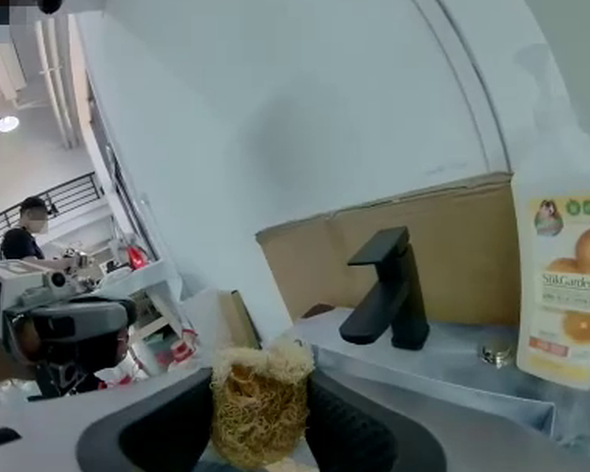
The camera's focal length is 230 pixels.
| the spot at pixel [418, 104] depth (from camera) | 30.4 centimetres |
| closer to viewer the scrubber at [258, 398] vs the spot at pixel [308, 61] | The scrubber at [258, 398] |
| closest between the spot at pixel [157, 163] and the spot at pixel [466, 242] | The spot at pixel [466, 242] |
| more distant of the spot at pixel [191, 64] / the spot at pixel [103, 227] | The spot at pixel [103, 227] |
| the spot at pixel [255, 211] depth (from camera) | 66.6 centimetres |
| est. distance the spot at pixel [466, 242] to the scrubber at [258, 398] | 33.0 centimetres |
